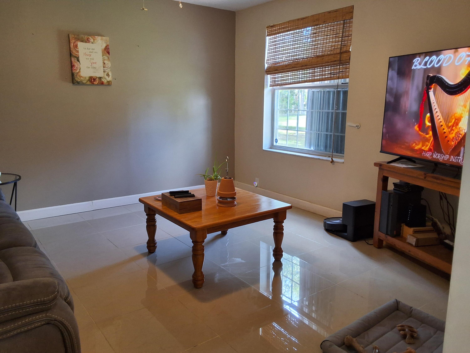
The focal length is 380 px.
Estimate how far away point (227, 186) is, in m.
2.881
